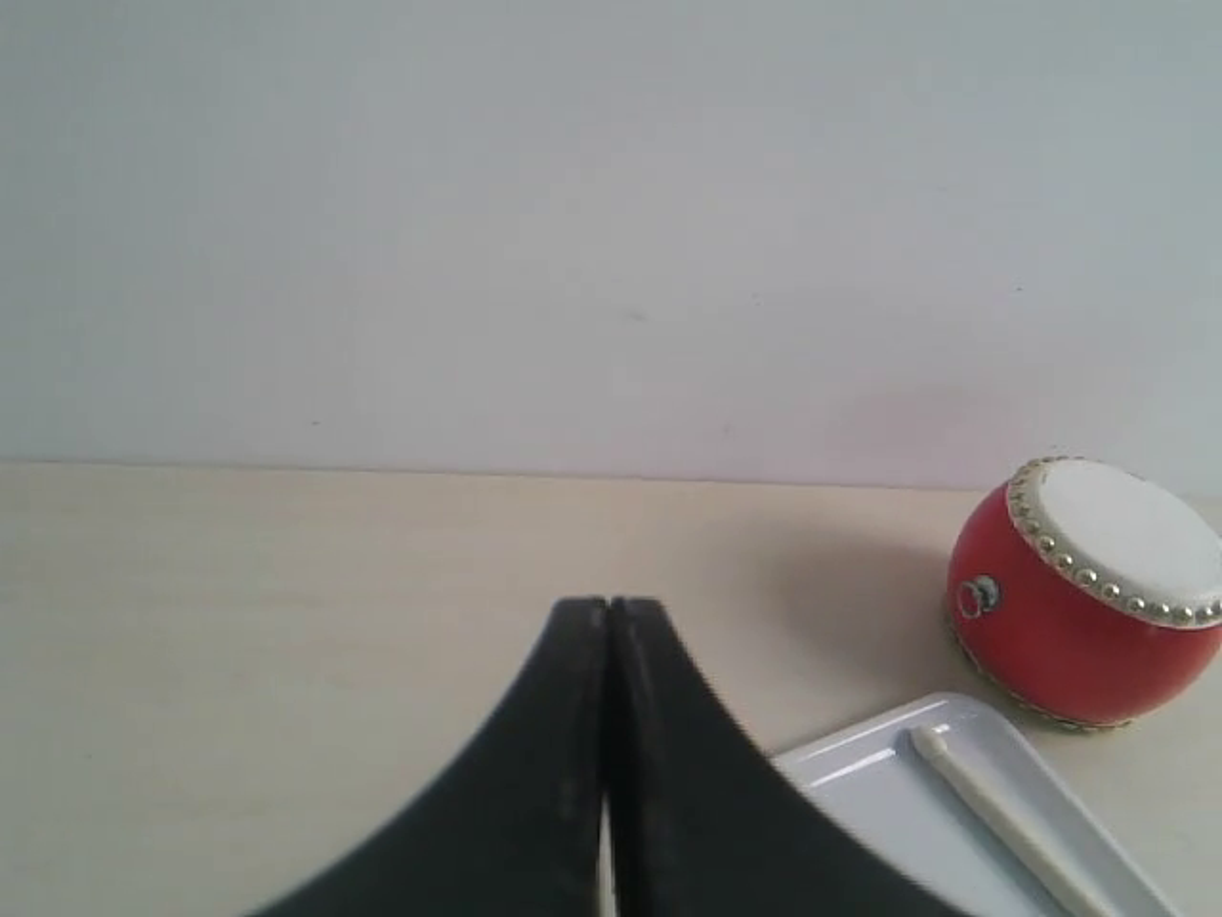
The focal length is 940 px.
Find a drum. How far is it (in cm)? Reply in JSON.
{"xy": [1089, 595], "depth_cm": 50.8}
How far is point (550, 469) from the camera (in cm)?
64.7
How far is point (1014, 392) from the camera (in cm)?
67.4
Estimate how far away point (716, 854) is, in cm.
6.6
